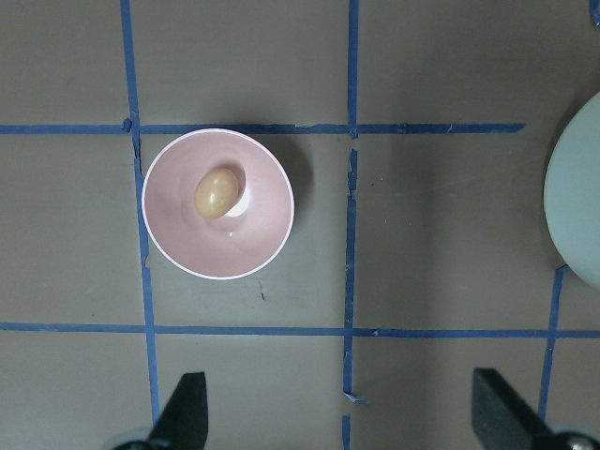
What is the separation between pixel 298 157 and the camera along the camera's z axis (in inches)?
18.98

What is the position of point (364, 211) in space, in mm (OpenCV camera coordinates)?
(68, -14, 491)

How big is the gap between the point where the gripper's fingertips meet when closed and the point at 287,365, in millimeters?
390

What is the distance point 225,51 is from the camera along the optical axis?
462 mm

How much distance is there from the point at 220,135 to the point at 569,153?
0.35 m

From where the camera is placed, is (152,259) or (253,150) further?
(152,259)

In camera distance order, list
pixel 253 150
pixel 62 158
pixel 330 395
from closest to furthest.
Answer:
pixel 253 150 < pixel 62 158 < pixel 330 395

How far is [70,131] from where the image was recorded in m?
0.48

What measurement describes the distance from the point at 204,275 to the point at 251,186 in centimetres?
11.3

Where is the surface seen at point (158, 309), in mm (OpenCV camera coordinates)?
(-175, 104, 524)

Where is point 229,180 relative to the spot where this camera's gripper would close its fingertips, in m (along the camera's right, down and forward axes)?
(-0.091, -0.105, 0.298)

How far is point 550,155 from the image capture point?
0.47 metres

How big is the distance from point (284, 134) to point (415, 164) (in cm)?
14.9

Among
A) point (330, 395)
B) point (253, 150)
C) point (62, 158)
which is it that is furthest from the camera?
point (330, 395)

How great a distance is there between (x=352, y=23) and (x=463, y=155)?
0.18 meters

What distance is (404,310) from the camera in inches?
20.20

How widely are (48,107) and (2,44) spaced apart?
80mm

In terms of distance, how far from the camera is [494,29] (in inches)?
17.66

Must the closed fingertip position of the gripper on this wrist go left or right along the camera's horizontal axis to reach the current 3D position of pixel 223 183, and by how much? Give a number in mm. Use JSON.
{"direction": "left", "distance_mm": 97}

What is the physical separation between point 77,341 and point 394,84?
1.586 feet

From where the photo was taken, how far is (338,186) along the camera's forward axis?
487 mm

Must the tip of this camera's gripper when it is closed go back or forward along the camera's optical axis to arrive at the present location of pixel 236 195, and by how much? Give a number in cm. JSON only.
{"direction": "forward", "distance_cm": 30.8}

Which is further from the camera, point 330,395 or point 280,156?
point 330,395

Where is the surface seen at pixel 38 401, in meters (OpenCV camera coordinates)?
(-0.341, 0.228, 0.554)

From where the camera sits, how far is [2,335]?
0.54m

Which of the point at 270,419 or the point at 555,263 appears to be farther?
the point at 270,419

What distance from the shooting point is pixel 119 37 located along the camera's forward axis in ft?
1.51
